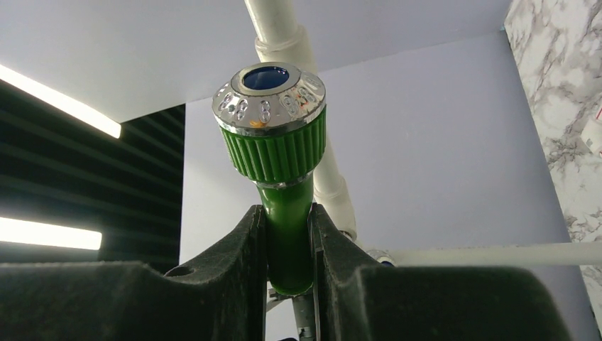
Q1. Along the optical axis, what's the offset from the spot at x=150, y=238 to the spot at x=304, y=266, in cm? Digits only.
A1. -225.9

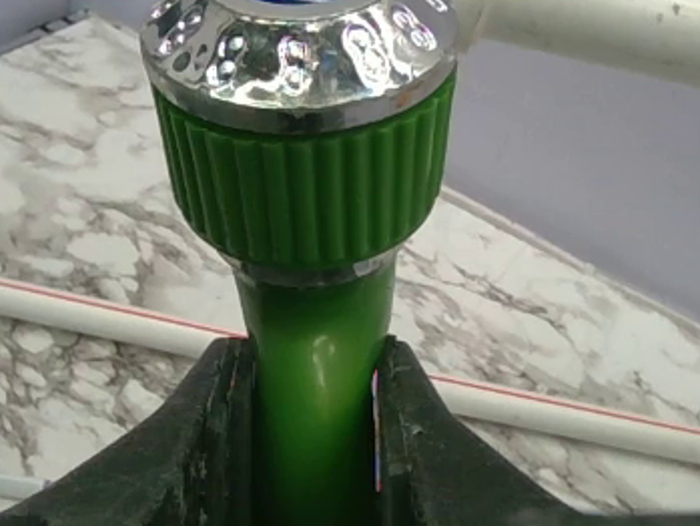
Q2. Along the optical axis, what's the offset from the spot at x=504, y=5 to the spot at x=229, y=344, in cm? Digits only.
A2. -6.3

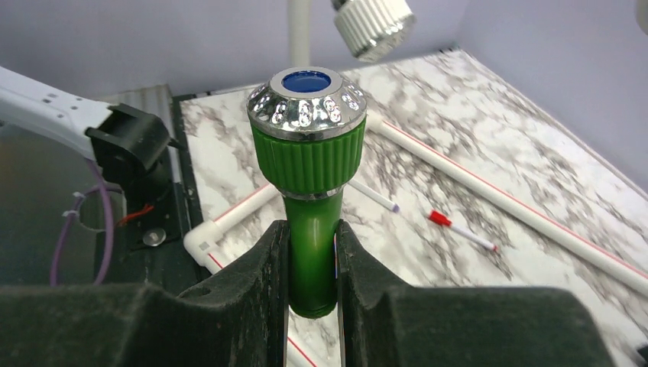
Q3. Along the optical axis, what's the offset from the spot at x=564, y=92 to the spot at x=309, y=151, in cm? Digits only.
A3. -56.9

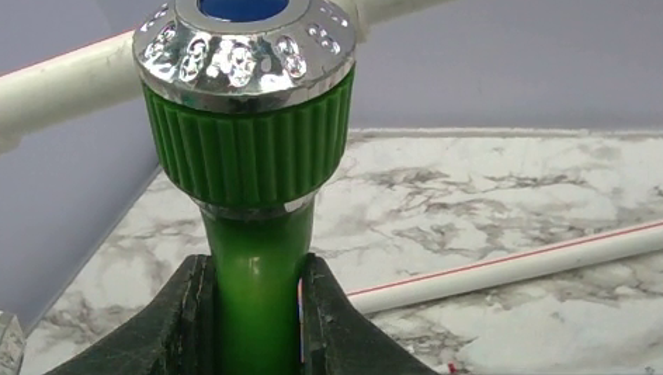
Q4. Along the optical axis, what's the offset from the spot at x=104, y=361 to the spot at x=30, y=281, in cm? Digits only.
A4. 68.9

